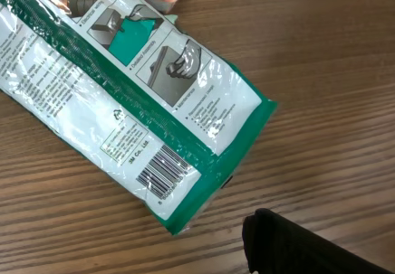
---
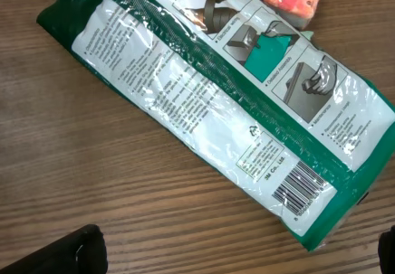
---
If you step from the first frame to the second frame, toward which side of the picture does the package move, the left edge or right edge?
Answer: right edge
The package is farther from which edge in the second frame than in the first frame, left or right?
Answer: left
